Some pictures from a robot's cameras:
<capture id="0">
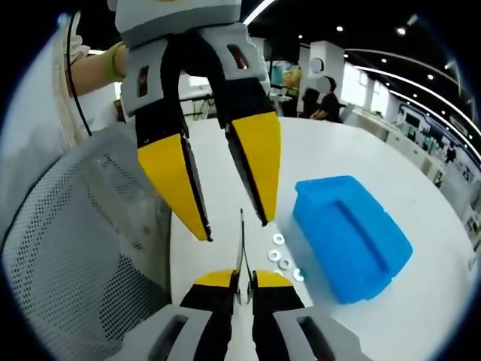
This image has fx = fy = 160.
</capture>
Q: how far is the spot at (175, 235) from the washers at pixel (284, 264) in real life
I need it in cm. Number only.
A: 14.2
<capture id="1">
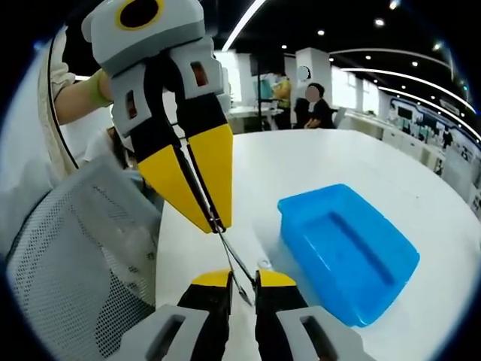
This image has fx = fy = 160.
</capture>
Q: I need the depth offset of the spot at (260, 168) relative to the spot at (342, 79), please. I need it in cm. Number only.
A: -296.6
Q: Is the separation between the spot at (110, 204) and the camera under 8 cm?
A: No.
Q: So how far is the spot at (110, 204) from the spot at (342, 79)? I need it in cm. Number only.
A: 593.0
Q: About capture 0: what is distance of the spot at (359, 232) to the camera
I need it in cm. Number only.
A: 19.3
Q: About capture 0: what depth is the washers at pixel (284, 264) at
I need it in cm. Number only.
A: 16.8
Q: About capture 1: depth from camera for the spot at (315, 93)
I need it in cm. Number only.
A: 152.5
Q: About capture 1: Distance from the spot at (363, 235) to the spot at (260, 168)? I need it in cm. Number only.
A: 27.5
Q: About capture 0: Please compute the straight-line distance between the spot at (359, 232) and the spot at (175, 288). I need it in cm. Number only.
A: 26.3
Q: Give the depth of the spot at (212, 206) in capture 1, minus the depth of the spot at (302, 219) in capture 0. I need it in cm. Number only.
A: -12.8
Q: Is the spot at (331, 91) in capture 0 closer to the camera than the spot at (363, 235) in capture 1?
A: No.
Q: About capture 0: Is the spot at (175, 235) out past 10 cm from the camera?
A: Yes.
